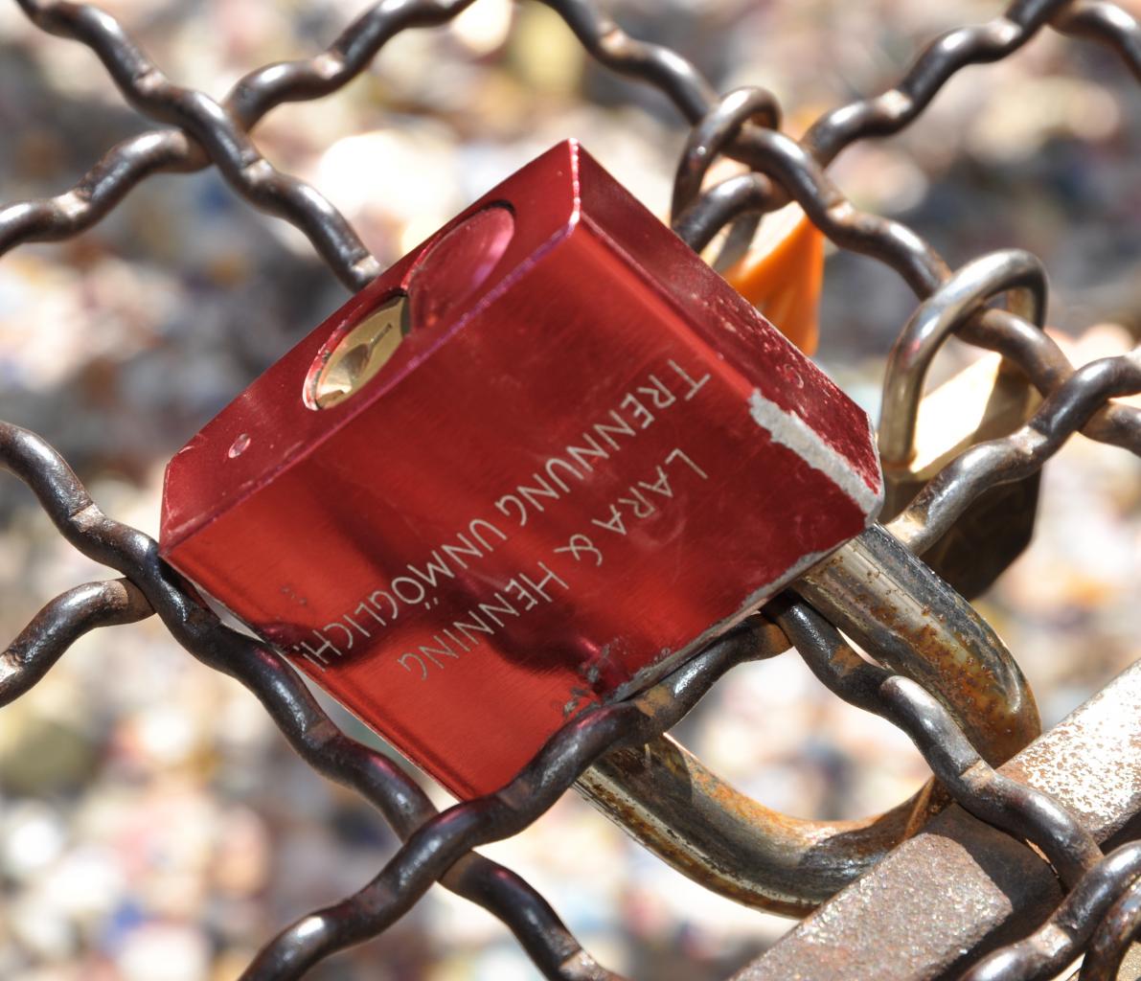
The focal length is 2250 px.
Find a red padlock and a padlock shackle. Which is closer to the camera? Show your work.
Red padlock: pixel (521, 478), depth ~ 14.7 cm
Padlock shackle: pixel (812, 847), depth ~ 17.1 cm
Compare the depths: 14.7 < 17.1
Answer: red padlock
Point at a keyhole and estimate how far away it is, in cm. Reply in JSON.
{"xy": [360, 353], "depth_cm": 15.1}
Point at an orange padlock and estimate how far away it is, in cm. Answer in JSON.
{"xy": [784, 275], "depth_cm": 20.8}
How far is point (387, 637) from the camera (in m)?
0.15
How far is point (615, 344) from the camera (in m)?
0.14
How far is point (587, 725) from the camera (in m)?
0.16
